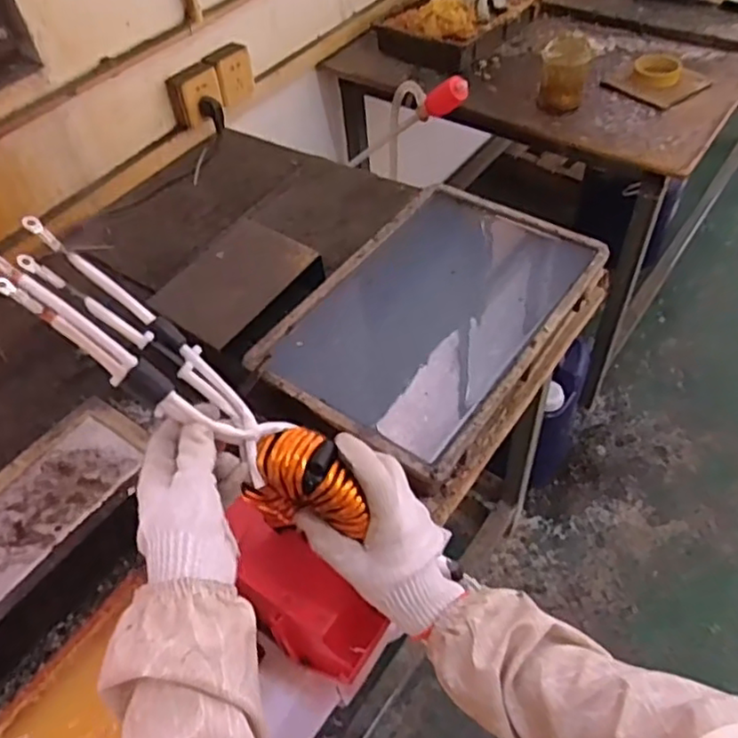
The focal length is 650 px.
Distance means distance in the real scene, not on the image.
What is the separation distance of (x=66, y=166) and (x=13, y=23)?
0.22 m

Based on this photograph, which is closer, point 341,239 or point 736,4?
point 341,239

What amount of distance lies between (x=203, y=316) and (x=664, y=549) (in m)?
1.17

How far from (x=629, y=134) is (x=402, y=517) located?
1.00m

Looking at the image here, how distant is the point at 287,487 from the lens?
19.13 inches

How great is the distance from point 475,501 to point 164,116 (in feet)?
3.50

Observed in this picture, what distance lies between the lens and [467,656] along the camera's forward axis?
1.515 feet

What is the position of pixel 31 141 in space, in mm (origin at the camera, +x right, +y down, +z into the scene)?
(-532, -358, 1027)

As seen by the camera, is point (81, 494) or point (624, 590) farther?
point (624, 590)

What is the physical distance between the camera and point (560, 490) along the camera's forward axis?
156.9cm

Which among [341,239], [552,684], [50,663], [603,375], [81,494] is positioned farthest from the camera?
[603,375]

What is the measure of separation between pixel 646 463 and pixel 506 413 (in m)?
0.97

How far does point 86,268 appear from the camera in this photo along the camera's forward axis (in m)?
0.50

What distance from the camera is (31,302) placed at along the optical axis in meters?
0.46

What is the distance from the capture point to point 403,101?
53.33 inches

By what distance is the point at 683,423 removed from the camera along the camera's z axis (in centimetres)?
167.9

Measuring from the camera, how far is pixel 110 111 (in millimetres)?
1101

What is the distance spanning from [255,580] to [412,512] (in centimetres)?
15.6

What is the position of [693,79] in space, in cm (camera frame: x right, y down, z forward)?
(64.6, -57.7, 129.7)

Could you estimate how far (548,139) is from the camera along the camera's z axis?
122.0 cm

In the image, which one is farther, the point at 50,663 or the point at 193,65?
the point at 193,65

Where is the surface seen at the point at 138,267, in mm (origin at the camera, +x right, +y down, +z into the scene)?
(-371, -164, 1047)

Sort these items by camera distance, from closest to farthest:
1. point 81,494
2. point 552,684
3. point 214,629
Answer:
point 214,629
point 552,684
point 81,494
